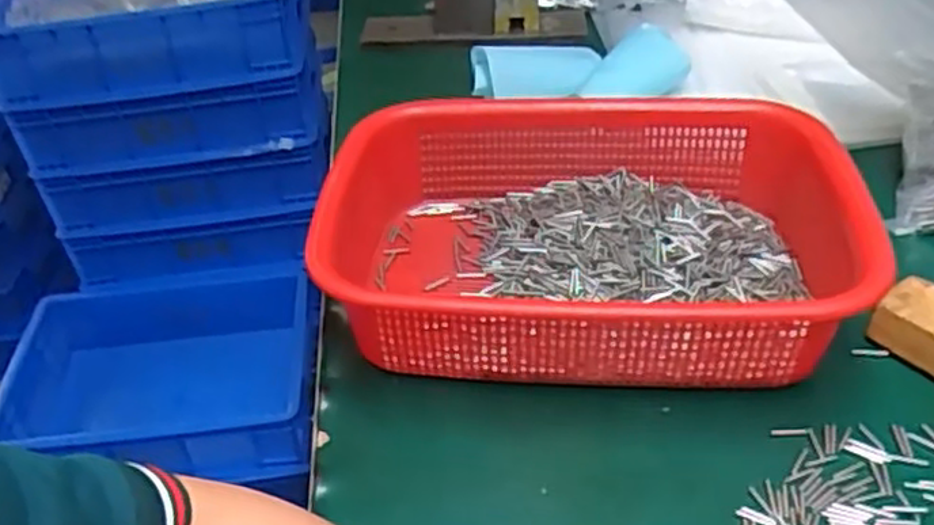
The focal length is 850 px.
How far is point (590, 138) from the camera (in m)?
0.458
